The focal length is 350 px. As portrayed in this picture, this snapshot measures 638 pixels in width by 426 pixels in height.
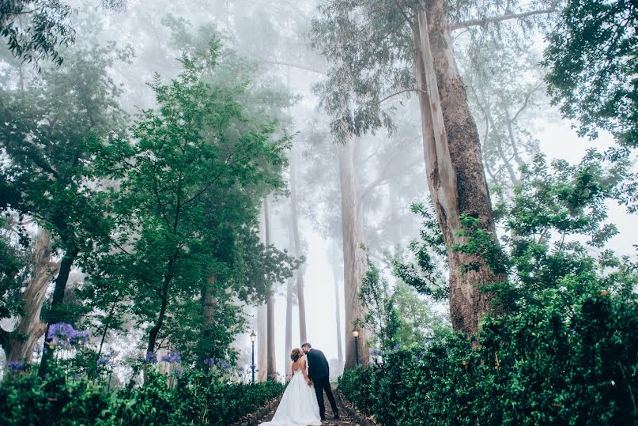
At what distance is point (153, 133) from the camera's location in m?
7.30

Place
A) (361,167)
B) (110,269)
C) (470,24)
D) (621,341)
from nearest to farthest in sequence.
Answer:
(621,341) → (110,269) → (470,24) → (361,167)

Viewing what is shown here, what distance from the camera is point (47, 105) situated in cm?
1217

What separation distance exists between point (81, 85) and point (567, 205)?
15.2 metres

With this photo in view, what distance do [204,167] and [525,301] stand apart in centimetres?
683

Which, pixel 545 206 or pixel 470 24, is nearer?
pixel 545 206

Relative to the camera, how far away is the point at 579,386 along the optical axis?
194cm

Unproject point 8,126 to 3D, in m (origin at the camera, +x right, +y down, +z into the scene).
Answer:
(-10.13, -2.83, 11.55)

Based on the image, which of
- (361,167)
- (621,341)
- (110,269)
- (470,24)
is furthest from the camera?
(361,167)

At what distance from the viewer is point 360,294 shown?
461 inches

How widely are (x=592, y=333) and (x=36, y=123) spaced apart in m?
15.5

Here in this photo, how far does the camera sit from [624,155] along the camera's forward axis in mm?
9262

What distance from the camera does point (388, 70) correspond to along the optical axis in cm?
1045

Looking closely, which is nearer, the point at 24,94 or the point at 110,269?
the point at 110,269

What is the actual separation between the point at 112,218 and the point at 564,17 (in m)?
11.8

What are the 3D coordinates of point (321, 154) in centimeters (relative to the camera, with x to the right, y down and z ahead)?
(16, -391, 2371)

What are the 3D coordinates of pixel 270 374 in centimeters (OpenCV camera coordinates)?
(-231, 774, 1679)

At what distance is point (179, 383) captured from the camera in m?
4.03

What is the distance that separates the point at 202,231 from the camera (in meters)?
9.89

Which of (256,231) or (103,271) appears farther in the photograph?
(256,231)

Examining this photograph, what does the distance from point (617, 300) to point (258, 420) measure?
312 inches

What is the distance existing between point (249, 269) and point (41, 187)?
726cm

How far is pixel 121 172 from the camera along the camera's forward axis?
7.47m
